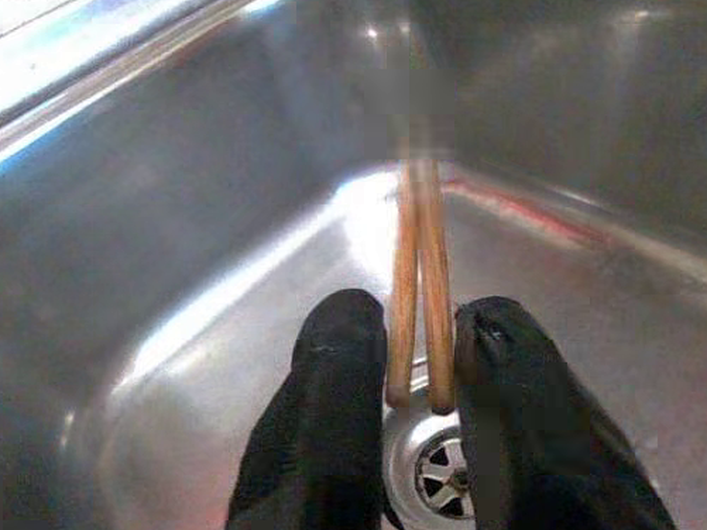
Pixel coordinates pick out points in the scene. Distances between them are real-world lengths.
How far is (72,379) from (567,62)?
11.72 inches

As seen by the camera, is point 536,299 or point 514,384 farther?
point 536,299

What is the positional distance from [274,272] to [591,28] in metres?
0.222

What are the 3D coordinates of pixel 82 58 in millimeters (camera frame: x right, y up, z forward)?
(-142, 109, 304)

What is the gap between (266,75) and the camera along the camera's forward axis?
0.315 meters

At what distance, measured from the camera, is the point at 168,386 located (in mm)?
326

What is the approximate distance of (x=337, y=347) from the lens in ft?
0.257

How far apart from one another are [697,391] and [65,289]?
0.319 metres

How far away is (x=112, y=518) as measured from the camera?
275mm

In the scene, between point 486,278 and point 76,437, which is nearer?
point 76,437

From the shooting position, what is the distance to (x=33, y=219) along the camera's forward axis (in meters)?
0.274

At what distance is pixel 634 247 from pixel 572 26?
125 mm

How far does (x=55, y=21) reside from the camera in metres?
0.311

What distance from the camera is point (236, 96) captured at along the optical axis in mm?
312

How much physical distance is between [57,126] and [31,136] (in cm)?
1.2

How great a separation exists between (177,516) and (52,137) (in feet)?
0.628

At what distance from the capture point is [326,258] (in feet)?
1.196

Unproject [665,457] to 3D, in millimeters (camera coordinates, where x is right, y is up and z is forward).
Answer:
(146, -90, 259)

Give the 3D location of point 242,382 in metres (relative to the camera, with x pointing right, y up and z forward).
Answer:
(-0.062, -0.066, 0.322)

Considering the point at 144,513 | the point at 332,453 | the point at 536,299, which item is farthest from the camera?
the point at 536,299

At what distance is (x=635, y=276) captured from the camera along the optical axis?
1.012 ft

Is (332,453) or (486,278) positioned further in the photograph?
(486,278)

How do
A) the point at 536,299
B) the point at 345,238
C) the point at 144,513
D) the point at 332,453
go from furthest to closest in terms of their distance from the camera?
the point at 345,238
the point at 536,299
the point at 144,513
the point at 332,453
